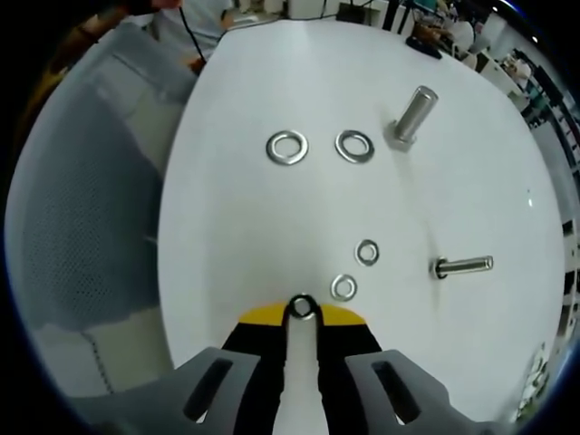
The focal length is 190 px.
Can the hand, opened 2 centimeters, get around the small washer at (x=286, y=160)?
No.
